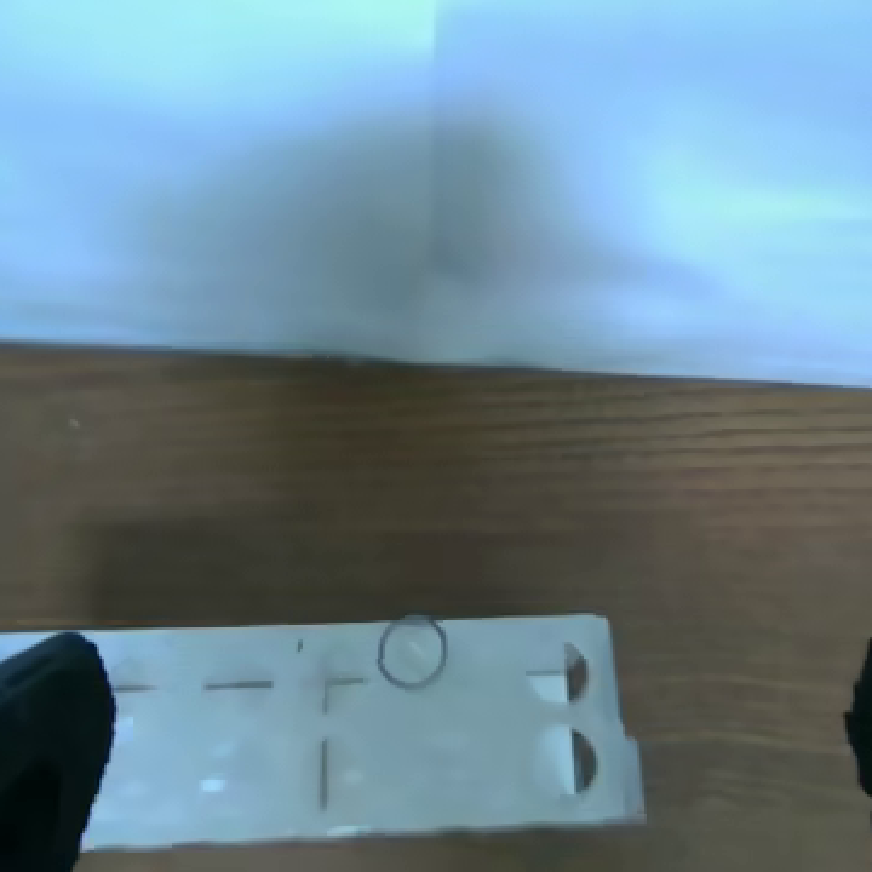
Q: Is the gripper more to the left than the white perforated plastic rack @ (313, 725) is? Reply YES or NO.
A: NO
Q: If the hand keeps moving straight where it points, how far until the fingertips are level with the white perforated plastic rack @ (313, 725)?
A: 70 millimeters
